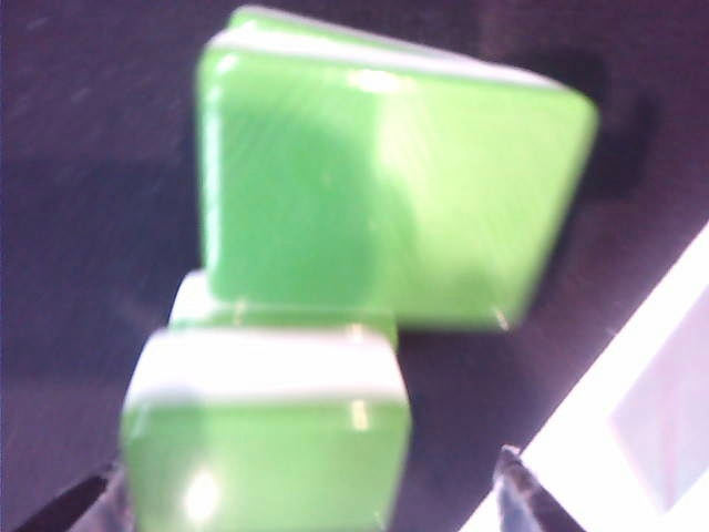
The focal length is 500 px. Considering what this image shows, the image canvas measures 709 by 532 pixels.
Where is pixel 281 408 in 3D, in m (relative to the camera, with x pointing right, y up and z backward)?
(-0.013, -0.022, -0.079)

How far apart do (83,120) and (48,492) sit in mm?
107

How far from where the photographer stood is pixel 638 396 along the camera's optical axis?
0.521 ft

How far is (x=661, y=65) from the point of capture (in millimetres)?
104

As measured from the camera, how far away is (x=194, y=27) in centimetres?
8.7

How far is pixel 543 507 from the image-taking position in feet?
0.263

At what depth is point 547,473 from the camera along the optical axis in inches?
6.75

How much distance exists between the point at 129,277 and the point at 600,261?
0.112 m

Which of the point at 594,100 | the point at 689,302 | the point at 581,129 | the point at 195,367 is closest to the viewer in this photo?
the point at 581,129

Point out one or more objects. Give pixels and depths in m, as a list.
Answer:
- top mahjong tile (267, 460): 0.081 m

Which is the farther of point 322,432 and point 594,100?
point 594,100

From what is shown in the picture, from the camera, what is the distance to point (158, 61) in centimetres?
8.9

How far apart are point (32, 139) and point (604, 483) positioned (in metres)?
0.198

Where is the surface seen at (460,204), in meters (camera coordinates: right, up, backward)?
(0.012, 0.008, -0.064)

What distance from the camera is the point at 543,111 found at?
5.9cm

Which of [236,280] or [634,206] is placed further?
[634,206]

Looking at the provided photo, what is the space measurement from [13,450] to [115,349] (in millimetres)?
44

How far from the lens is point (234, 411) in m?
0.078
